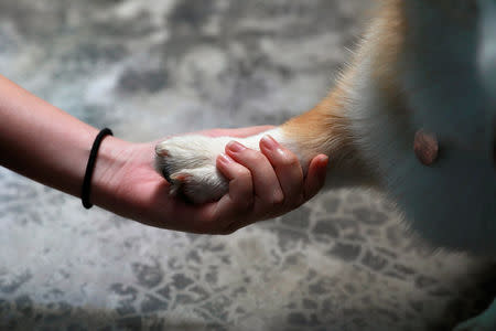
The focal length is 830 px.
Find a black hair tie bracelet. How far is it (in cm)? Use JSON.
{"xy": [92, 168], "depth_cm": 59.9}
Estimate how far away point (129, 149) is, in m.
0.620
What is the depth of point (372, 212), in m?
0.727
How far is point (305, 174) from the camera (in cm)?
57.8
